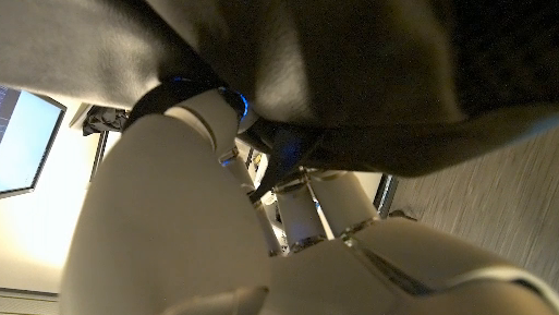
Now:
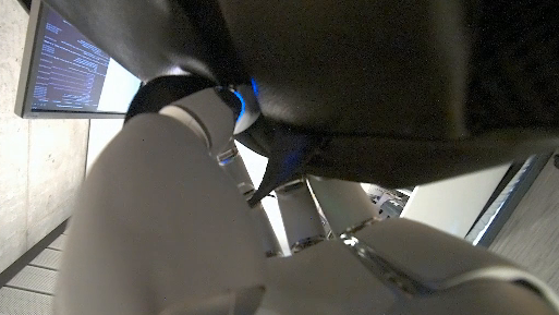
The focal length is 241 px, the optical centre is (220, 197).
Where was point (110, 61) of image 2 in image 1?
[1, 144]
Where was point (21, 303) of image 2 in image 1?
out of view
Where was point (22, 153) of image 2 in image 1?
out of view
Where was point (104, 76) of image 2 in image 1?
out of view
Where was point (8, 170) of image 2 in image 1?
out of view
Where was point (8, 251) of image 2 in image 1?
out of view
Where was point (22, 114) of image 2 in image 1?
out of view
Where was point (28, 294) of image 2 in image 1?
out of view
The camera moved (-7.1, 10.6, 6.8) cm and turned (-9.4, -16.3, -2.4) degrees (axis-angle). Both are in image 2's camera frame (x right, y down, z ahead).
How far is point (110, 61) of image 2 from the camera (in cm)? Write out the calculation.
In image 1: (1, 144)
Lens distortion: small, but non-square pixels can throw off triangulation
Depth: about 79.7 cm
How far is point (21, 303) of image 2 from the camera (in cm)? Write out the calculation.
In image 1: out of view, so can't triangulate
Depth: about 135.1 cm
